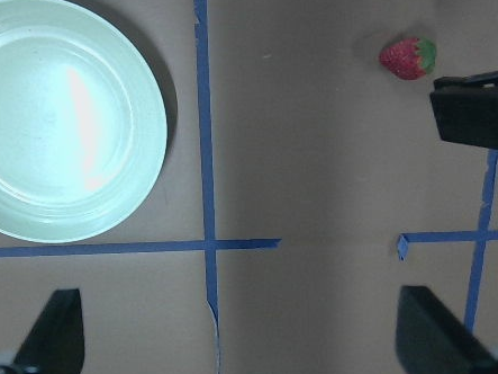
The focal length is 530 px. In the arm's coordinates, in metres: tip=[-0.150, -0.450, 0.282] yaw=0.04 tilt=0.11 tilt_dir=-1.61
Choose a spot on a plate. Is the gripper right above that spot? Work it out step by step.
Plate: pixel (41, 123)
Going straight down, the gripper lands at: (225, 110)
Offset right in the image ≈ -0.150 m
Offset up in the image ≈ -0.007 m
Image right, in the arm's axes = (cos(yaw), sin(yaw)) = (cos(0.04), sin(0.04)) = (0.999, 0.040)
Image up, in the arm's axes = (-sin(yaw), cos(yaw)) = (-0.040, 0.999)
Move = offset right × image right + offset up × image up = -0.150 × (0.999, 0.040) + (-0.007) × (-0.040, 0.999) = (-0.150, -0.013) m
New position = tip + move = (-0.150, -0.450) + (-0.150, -0.013) = (-0.300, -0.463) m
Distance to move = √((-0.150)² + (-0.013)²) = 0.151 m
Lined up (within 0.02 m)? 0.151 ≥ 0.02, so no
